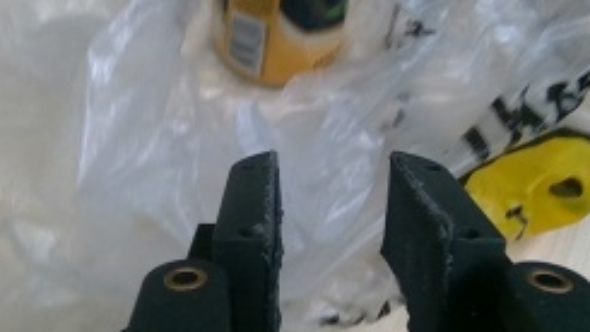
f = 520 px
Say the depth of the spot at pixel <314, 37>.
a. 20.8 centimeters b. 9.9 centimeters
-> a. 20.8 centimeters
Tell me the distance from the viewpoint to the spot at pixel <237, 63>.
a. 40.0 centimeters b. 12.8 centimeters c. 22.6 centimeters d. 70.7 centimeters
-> c. 22.6 centimeters
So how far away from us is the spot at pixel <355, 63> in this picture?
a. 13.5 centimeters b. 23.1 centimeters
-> b. 23.1 centimeters
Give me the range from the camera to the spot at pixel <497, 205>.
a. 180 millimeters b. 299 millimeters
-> a. 180 millimeters
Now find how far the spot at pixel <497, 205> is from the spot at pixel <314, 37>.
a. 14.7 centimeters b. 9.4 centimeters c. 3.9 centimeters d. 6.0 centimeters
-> b. 9.4 centimeters
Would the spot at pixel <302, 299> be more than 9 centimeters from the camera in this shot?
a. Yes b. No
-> a. Yes
